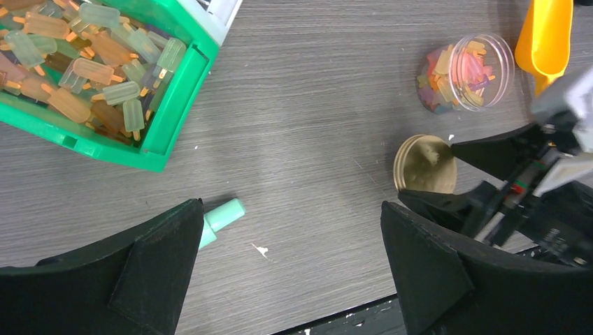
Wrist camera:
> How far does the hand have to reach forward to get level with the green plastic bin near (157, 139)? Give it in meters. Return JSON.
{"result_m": 0.09}
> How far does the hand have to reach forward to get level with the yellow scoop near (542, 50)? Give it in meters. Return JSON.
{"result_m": 0.29}
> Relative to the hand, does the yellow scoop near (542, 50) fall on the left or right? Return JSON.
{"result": "right"}
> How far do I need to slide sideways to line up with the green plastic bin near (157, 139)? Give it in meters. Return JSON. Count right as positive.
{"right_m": -0.11}
